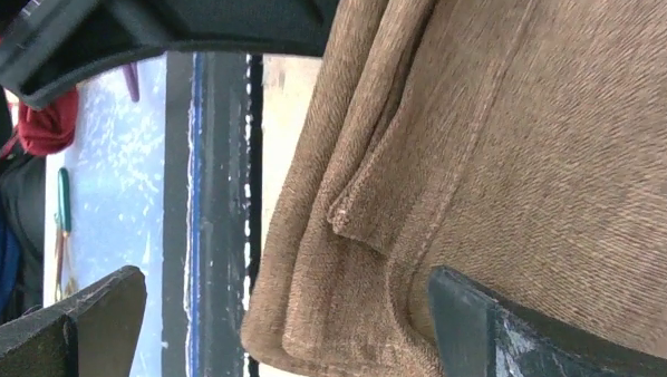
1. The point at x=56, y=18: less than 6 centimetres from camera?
no
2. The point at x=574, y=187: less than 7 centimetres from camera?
no
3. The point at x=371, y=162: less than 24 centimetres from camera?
yes
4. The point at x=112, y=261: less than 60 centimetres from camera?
yes
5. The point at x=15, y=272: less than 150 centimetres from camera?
yes
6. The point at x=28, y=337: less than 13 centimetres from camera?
yes
